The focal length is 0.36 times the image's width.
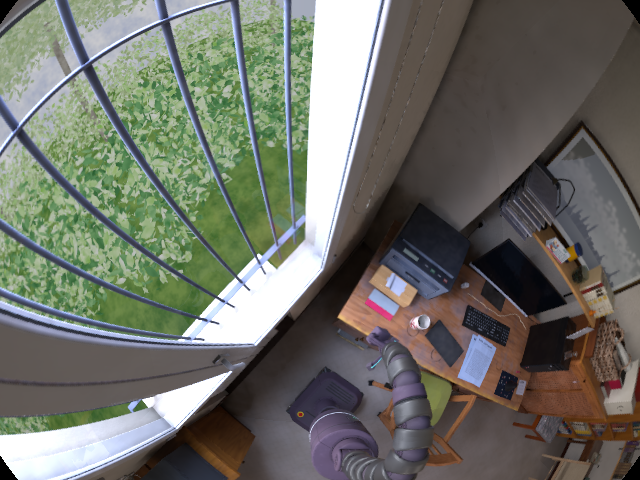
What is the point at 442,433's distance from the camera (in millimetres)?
1473

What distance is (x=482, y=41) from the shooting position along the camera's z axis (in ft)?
1.604

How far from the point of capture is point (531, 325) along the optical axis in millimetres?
1202

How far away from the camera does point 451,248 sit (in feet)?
3.668

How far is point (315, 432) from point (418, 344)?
2.411 feet

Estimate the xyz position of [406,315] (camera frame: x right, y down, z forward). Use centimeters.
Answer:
(49.7, 43.4, 122.5)

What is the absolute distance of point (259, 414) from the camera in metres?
1.531

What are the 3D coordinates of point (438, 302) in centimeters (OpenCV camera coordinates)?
(72.7, 38.3, 126.6)

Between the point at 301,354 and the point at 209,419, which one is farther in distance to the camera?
the point at 301,354

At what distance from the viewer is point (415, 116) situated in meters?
0.785

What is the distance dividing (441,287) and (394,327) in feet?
1.134

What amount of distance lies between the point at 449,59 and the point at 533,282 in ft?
4.213

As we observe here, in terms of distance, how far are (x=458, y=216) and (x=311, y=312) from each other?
1.399m

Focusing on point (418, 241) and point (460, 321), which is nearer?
point (418, 241)

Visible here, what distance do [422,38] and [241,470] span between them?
9.256 feet

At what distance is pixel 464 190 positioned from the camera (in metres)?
1.034

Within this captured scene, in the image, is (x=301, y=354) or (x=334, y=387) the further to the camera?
(x=301, y=354)

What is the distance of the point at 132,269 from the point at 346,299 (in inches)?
72.93

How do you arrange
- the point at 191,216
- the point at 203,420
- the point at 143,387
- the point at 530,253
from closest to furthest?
1. the point at 143,387
2. the point at 203,420
3. the point at 530,253
4. the point at 191,216

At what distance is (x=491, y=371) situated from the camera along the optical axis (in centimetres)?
107.1

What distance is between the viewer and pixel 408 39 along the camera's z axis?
1.028ft

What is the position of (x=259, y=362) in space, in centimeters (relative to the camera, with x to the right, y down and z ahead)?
(-51.0, 103.3, 173.1)

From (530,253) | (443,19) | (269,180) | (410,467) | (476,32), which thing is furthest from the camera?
(269,180)
